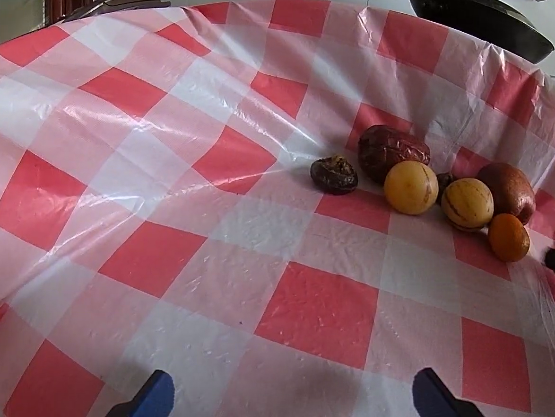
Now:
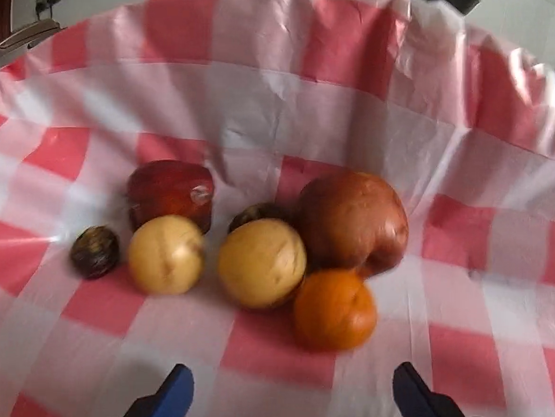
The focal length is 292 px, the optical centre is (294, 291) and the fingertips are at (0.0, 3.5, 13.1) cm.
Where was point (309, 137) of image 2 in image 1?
[480, 139]
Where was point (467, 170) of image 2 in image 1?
out of view
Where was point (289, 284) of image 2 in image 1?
[489, 217]
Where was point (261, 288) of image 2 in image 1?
[479, 215]
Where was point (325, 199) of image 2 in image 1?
[501, 175]
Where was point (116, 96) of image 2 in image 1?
[344, 70]
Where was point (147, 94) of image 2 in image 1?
[378, 78]
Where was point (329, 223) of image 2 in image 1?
[506, 188]
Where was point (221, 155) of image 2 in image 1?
[424, 136]
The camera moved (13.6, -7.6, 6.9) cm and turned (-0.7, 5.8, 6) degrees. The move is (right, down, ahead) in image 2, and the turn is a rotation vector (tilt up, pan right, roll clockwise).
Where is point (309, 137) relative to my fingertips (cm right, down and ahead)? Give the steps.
Same point in image 1: (480, 139)
Lens distortion: too large to triangulate
Depth by eye: about 16.4 cm
Right of the camera: about 0.9 cm
Down from the camera: about -9.6 cm
From the fingertips = (right, down, depth) - fingertips = (0.9, -9.6, 16.4) - (0.0, 3.5, 13.1) = (0.9, -13.1, 3.3) cm
Between the fingers? no
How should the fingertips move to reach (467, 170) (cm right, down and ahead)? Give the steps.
Same point in image 1: out of view, so can't triangulate
Depth by eye: about 15.4 cm
Right of the camera: about 11.3 cm
Down from the camera: about -7.9 cm
From the fingertips = (right, down, depth) - fingertips = (11.3, -7.9, 15.4) - (0.0, 3.5, 13.1) = (11.3, -11.4, 2.3) cm
Between the fingers? no
